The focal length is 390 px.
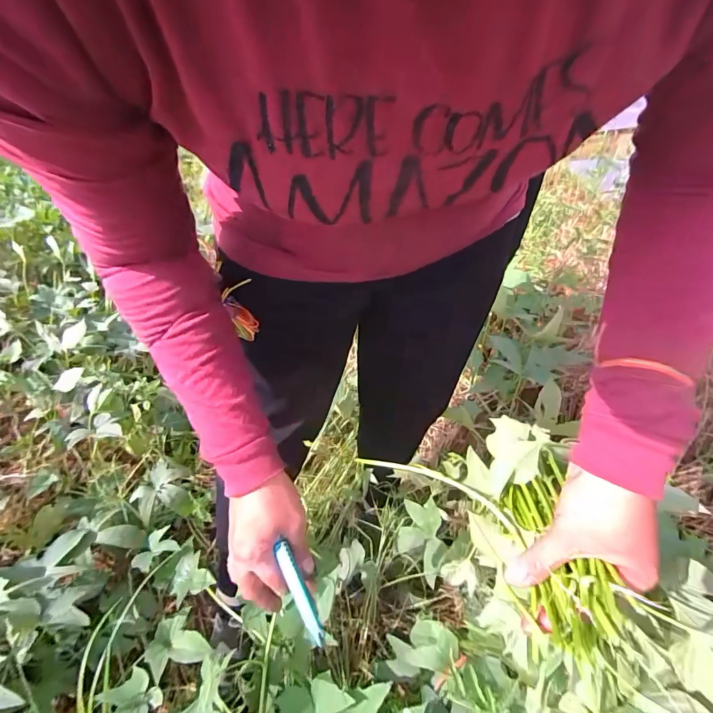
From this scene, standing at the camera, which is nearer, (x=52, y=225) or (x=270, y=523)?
(x=270, y=523)

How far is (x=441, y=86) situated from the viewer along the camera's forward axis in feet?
0.566

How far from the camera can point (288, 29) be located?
16.2cm

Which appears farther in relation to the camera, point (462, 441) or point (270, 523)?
point (462, 441)

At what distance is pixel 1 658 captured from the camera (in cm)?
51.0

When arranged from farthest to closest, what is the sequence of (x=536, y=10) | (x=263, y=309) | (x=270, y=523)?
(x=263, y=309) > (x=270, y=523) > (x=536, y=10)

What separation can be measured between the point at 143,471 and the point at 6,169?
1.929m

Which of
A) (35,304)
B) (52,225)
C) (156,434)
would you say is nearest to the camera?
(156,434)

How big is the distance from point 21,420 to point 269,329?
2.681 feet

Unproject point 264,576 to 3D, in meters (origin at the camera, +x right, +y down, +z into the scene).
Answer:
(-0.086, 0.206, 0.363)

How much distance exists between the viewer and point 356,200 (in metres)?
0.241

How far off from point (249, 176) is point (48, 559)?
75.1 cm

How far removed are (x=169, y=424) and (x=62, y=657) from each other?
478 millimetres

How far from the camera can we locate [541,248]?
97.2 centimetres

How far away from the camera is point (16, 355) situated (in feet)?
3.154

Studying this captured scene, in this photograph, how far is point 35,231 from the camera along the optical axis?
1585 millimetres

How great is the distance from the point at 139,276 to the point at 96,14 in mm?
210

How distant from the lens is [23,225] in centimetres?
153.9

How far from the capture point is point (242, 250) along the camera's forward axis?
43.3 centimetres

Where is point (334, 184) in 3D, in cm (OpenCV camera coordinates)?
(-1.3, -10.2, 23.0)

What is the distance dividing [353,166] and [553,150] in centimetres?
11.6

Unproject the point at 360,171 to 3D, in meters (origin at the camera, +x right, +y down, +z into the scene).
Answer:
(0.002, -0.106, 0.222)
